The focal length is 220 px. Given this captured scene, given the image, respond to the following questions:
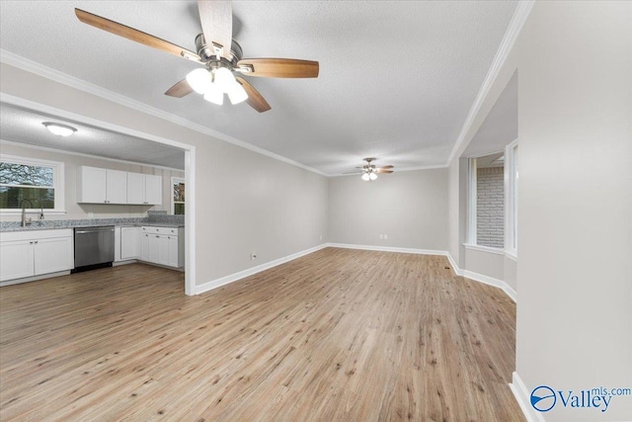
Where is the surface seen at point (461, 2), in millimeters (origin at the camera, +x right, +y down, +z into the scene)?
(882, -1262, 1348)

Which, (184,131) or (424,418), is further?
(184,131)

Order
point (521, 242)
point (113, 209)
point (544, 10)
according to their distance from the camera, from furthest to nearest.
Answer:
1. point (113, 209)
2. point (521, 242)
3. point (544, 10)

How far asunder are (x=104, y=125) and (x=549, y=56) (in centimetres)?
368

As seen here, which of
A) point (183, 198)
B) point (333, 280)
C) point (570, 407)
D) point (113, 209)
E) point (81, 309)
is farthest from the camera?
point (183, 198)

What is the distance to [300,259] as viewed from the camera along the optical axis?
5801mm

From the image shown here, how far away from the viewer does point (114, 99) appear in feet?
8.04

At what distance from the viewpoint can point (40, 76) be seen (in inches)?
78.4

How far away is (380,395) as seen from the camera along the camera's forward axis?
1.52 meters

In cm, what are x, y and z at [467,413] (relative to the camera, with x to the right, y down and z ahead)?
(94, 125, 138)

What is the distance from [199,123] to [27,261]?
156 inches

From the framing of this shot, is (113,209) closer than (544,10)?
No

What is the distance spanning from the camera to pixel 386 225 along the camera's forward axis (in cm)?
684

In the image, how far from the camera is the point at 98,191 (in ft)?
16.2

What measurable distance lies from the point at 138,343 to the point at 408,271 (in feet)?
14.4

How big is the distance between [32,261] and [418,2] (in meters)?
6.49

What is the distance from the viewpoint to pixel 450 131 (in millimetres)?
3559

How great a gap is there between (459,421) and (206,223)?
3.54 m

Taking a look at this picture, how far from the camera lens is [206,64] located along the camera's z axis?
161cm

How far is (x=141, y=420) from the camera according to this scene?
134 centimetres

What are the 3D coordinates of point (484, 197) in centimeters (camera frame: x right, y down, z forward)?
(327, -27, 432)

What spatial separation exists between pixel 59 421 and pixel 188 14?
8.63ft
